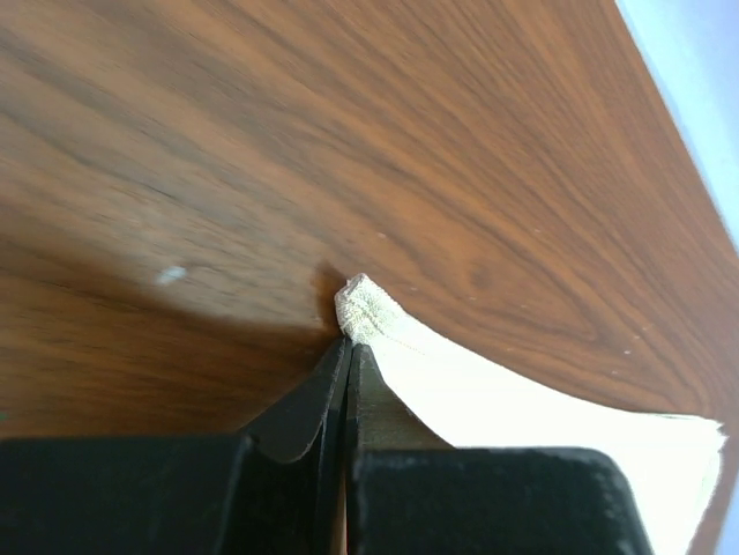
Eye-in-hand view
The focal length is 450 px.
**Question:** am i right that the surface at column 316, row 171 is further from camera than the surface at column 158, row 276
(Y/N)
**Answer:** Y.

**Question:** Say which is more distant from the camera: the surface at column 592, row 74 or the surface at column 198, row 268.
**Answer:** surface at column 592, row 74

